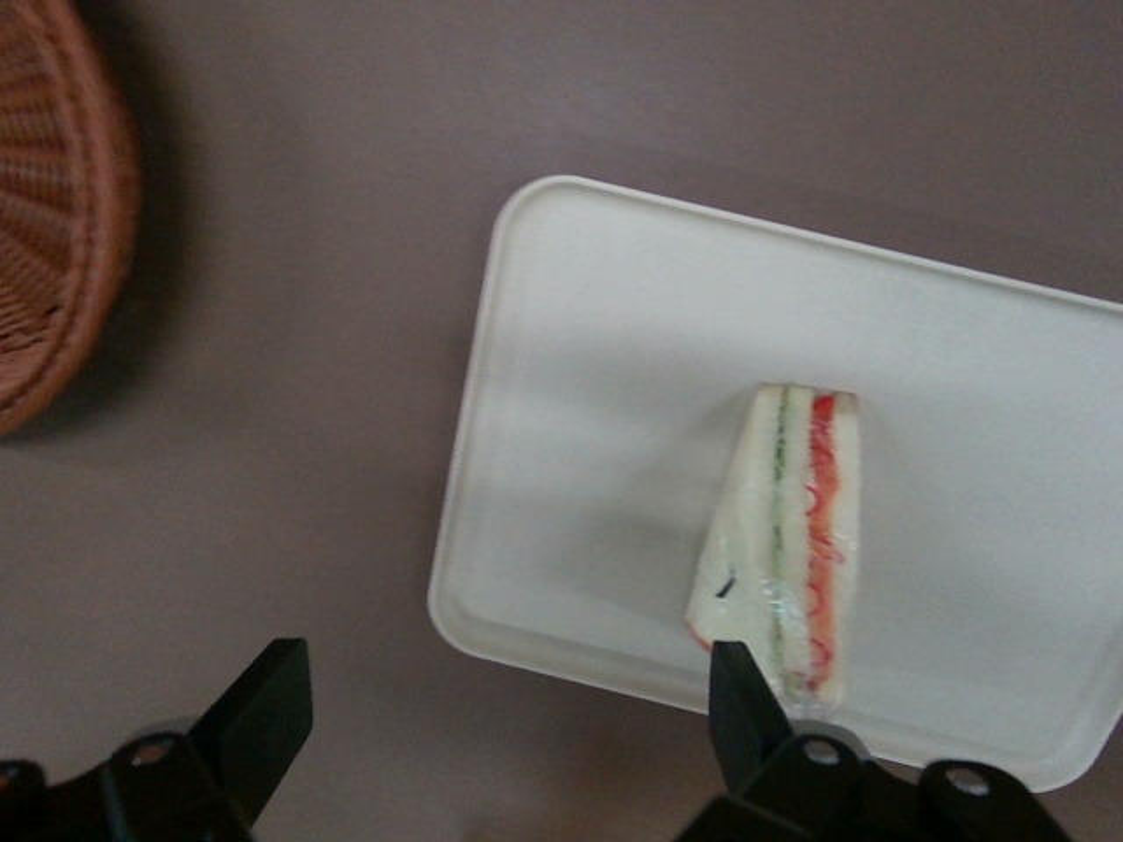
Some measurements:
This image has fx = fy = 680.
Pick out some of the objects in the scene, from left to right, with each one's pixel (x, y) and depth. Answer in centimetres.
1. brown wicker basket: [69, 186]; 33.0 cm
2. white plastic tray: [625, 339]; 33.6 cm
3. wrapped sandwich: [778, 563]; 29.0 cm

